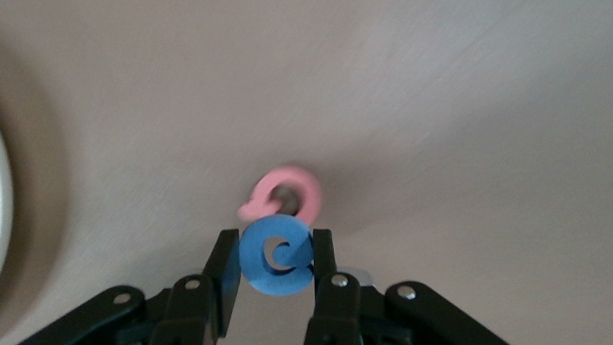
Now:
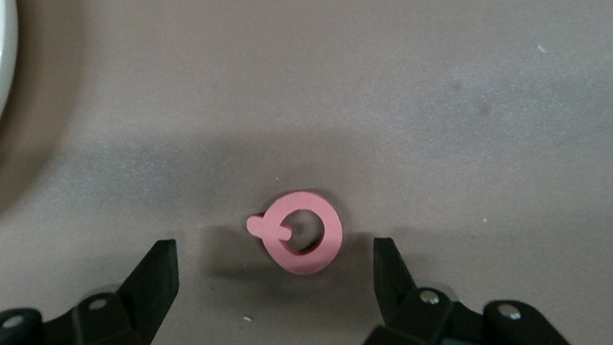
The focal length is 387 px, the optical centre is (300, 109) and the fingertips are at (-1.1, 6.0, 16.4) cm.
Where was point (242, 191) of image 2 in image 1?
[229, 189]
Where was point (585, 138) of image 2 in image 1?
[477, 43]
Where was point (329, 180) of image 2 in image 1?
[293, 153]
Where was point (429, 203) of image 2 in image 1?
[373, 143]
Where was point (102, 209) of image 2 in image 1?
[124, 248]
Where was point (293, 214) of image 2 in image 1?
[275, 190]
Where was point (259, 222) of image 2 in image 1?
[249, 208]
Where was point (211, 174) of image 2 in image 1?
[200, 186]
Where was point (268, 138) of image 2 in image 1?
[233, 140]
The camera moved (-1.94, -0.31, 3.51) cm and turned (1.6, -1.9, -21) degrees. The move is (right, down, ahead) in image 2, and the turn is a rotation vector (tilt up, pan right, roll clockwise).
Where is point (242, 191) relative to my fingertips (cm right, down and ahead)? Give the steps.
Same point in image 1: (229, 189)
Lens distortion: small
With the camera's turn undone = (229, 189) rotated by (-1.6, 1.9, 21) degrees = (216, 171)
Parallax in x = 216 - 242 = -26 px
Pixels from centre = 216 - 300 = -84 px
Depth = (focal length * move right - pixels from centre * move ahead) / parallax = (387 * (-1.94) - (-84) * 3.51) / (-26) = (-750.78 - (-294.84)) / (-26) = -455.94 / (-26) = 17.5 cm
Right of the camera = (x - centre x) * depth / focal length = (242 - 300) * 17.5 / 387 = -2.6 cm
Down from the camera = (y - centre y) * depth / focal length = (191 - 109) * 17.5 / 387 = 3.7 cm
Offset = (right, down, depth) - fingertips = (-2.6, 3.7, 17.5) - (-1.1, 6.0, 16.4) = (-1.5, -2.3, 1.1) cm
Between the fingers? no
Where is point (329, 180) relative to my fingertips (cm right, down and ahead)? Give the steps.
Same point in image 1: (293, 153)
Lens distortion: small
With the camera's turn undone = (293, 153) rotated by (-1.6, 1.9, 21) degrees = (288, 161)
Parallax in x = 288 - 329 = -41 px
Pixels from centre = 288 - 300 = -12 px
Depth = (focal length * move right - pixels from centre * move ahead) / parallax = (387 * (-1.94) - (-12) * 3.51) / (-41) = (-750.78 - (-42.12)) / (-41) = -708.66 / (-41) = 17.3 cm
Right of the camera = (x - centre x) * depth / focal length = (329 - 300) * 17.3 / 387 = 1.3 cm
Down from the camera = (y - centre y) * depth / focal length = (180 - 109) * 17.3 / 387 = 3.2 cm
Offset = (right, down, depth) - fingertips = (1.3, 3.2, 17.3) - (-1.1, 6.0, 16.4) = (2.4, -2.8, 0.9) cm
Between the fingers? no
